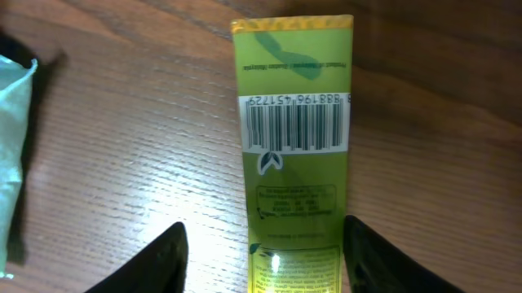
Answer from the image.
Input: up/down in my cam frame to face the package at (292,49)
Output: Up
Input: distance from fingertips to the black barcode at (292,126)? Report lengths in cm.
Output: 4.4 cm
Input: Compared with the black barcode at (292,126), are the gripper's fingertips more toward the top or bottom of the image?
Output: Bottom
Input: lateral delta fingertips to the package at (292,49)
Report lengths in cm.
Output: Right: 1.0 cm
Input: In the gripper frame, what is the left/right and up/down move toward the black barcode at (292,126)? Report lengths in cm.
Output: Right: 1.1 cm, up: 4.2 cm
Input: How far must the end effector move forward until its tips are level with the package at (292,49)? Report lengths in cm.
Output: 1.2 cm
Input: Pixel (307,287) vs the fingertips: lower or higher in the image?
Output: Lower
